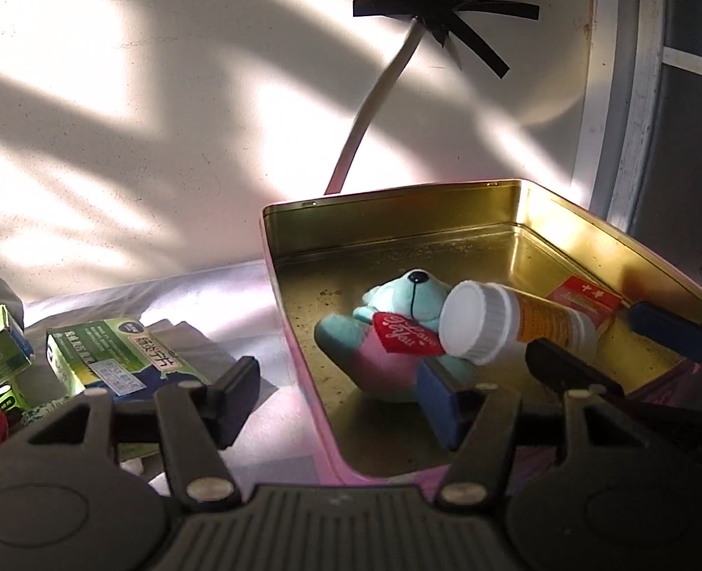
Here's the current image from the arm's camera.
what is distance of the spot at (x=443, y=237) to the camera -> Roughly 18.5 inches from the viewpoint.
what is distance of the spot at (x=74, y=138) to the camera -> Roughly 12.5 inches from the viewpoint.
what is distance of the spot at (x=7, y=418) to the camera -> Roughly 8.3 inches from the viewpoint.
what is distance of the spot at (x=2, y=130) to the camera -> Roughly 11.1 inches from the viewpoint.
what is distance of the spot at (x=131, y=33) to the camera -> Roughly 11.4 inches from the viewpoint.
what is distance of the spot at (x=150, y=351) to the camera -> Roughly 10.7 inches from the viewpoint.
